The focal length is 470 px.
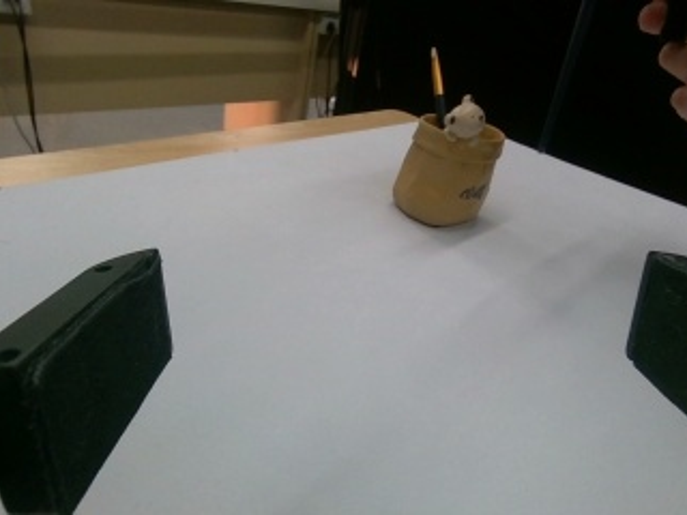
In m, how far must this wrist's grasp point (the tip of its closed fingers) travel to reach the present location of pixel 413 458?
0.125

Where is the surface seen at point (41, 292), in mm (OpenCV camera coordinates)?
(-159, 19, 247)

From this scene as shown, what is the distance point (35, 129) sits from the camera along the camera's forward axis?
53.15 inches

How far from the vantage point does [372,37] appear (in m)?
1.587

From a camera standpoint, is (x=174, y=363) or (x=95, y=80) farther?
(x=95, y=80)

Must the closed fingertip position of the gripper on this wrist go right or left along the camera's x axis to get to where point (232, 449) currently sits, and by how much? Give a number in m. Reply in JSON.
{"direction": "left", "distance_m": 0.056}

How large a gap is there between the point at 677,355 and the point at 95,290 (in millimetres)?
99

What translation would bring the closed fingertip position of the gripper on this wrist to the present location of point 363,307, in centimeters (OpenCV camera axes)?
(0.1, 2.9, 17.4)

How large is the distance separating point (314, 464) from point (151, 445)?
0.215ft

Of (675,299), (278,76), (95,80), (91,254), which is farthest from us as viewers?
(278,76)

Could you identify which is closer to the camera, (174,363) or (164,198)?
(174,363)

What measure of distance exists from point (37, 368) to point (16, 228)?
0.945ft

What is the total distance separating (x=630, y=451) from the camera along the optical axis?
225 mm

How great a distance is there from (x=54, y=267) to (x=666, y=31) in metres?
0.406

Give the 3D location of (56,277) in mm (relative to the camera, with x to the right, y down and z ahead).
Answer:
(-159, 11, 259)

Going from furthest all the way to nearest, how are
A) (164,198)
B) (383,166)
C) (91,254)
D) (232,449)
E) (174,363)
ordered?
(383,166), (164,198), (91,254), (174,363), (232,449)

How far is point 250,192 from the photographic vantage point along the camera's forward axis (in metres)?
0.392

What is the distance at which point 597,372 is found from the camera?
27.2 cm

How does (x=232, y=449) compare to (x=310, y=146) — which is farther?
(x=310, y=146)

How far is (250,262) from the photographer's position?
0.304m

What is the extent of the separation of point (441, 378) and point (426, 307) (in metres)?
0.060

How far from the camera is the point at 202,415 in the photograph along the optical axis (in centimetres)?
20.1

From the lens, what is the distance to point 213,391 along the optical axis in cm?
21.3

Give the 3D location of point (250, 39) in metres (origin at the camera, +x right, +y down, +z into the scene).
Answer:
(-0.346, -0.810, 1.729)

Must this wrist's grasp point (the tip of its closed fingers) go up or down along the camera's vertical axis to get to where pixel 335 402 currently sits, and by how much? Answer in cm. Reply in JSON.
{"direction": "down", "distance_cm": 6.7}

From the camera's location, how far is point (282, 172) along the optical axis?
0.435 meters
